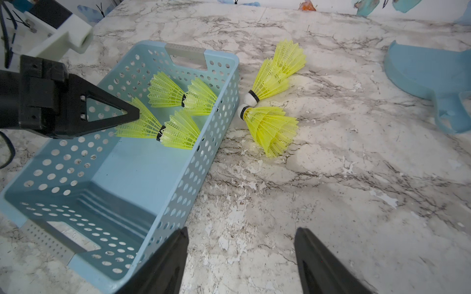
If I nudge the neon yellow shuttlecock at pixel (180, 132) horizontally to increase its separation from the gripper, does it move right or left? left
If the camera pans steadily, which direction, right or left, makes the pale blue storage box at pixel (120, 187) drop out of view soonest? right
